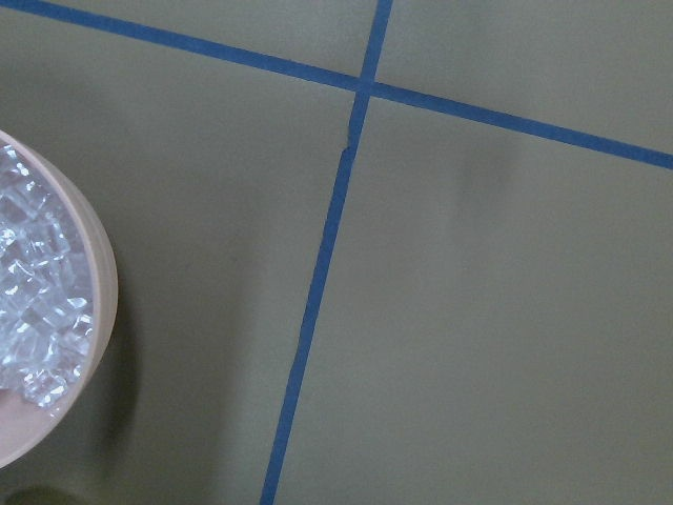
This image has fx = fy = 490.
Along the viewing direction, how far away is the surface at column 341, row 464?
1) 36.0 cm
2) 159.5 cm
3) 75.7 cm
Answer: 1)
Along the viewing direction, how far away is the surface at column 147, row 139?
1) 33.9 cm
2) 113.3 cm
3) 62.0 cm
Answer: 1)
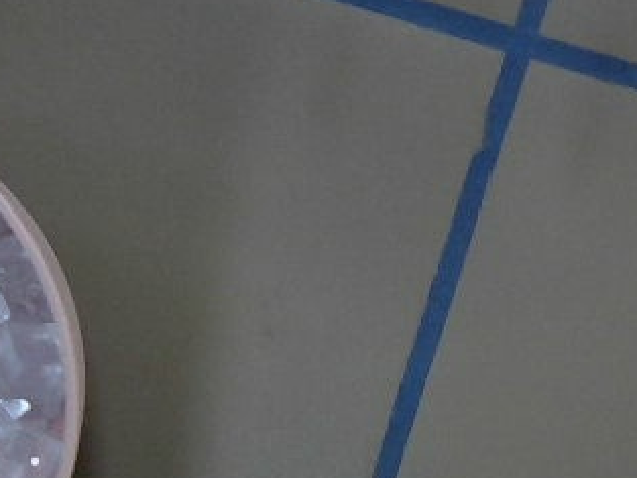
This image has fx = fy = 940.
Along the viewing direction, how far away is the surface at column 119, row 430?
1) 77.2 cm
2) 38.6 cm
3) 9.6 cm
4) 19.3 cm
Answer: 2)
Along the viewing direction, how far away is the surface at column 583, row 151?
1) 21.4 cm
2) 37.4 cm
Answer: 2)
